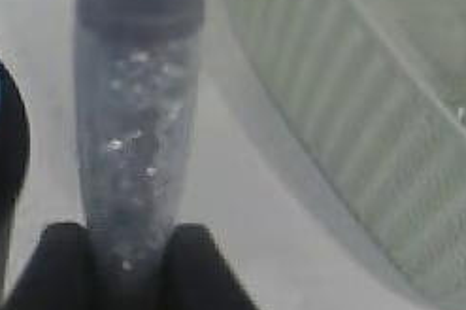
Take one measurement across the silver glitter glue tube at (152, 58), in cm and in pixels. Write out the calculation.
Real span ≈ 1.3 cm
Endpoints: (76, 55), (196, 60)
Span in the image = √((196 - 76)² + (60 - 55)²) = 120 px
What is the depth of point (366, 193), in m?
0.333
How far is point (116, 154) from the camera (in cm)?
10.1
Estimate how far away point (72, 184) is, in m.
0.344
